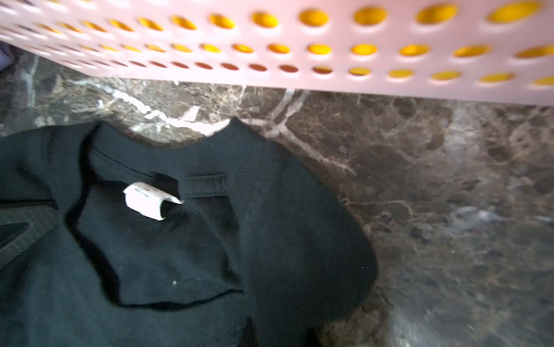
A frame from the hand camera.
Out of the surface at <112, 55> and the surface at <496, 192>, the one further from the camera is the surface at <112, 55>.
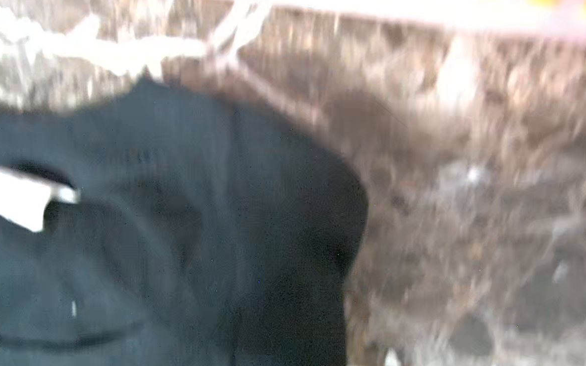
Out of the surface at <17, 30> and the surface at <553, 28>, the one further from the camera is the surface at <17, 30>.
